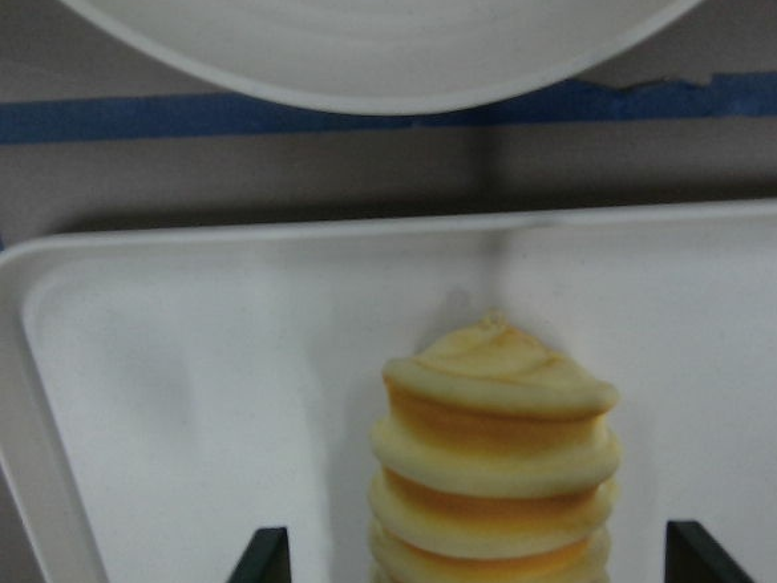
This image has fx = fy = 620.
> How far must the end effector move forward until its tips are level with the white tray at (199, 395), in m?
Around 0.022 meters.
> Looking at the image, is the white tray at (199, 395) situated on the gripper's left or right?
Left.
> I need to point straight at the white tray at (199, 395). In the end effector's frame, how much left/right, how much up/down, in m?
Left: 0.078 meters, up: 0.032 meters.
